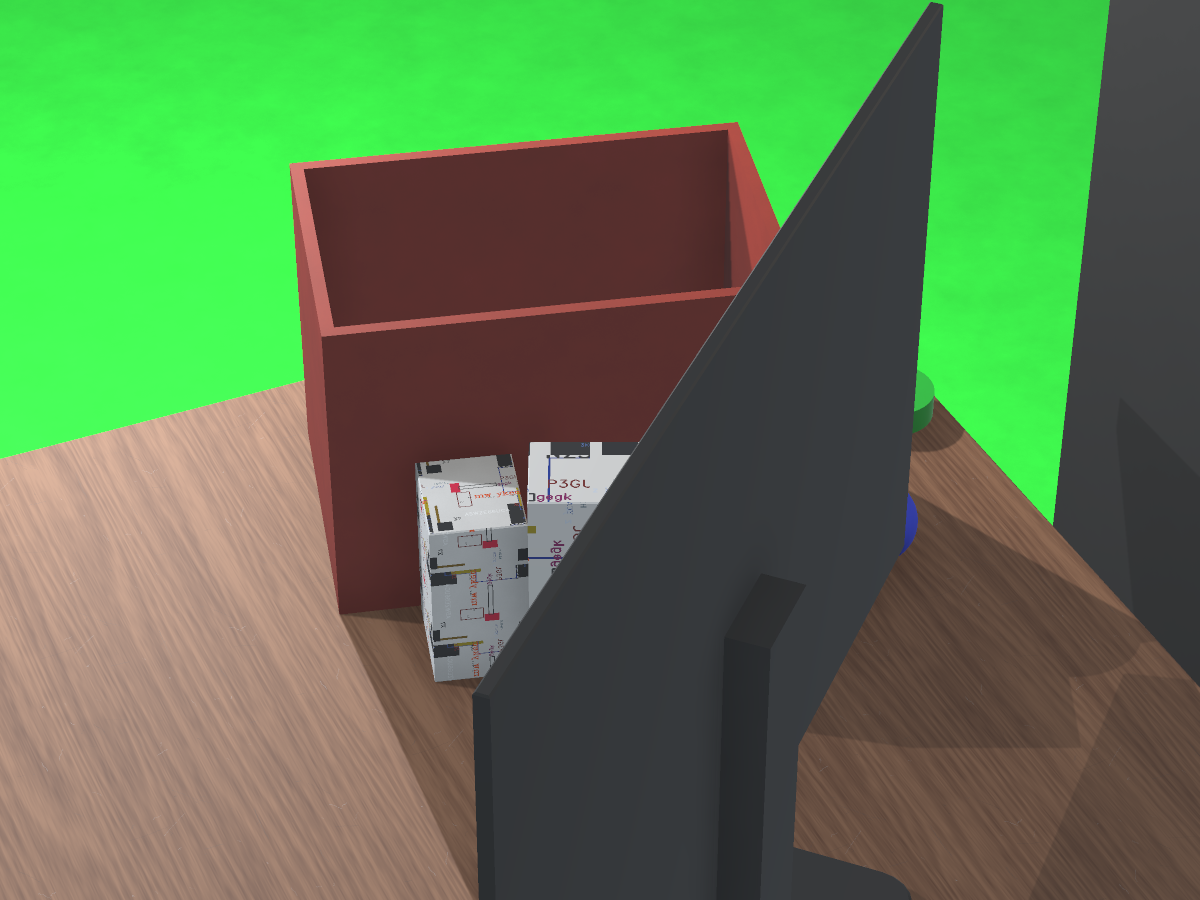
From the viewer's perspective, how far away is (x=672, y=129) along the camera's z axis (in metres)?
2.14

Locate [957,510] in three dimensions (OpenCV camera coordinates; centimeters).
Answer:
(24.1, 4.1, 216.7)

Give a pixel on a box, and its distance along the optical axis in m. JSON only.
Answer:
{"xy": [470, 561], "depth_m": 1.973}

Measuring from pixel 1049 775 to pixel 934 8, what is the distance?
1.611ft

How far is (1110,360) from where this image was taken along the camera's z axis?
2.56 m

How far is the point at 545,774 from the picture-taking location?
1405 millimetres

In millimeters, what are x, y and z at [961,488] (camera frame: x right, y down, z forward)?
(246, 26, 2187)

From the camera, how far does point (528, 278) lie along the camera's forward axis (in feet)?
7.16

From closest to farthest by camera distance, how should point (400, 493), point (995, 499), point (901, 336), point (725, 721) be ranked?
point (725, 721) < point (901, 336) < point (400, 493) < point (995, 499)

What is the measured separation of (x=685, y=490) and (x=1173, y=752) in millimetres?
586

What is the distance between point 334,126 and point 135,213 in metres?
0.28

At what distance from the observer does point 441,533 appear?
6.419 ft

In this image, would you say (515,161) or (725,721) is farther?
(515,161)

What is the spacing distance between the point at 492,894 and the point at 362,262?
33.15 inches

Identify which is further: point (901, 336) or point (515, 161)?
point (515, 161)

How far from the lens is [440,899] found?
1.88 m

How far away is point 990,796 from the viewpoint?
1945 mm

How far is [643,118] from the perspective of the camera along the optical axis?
3768 mm
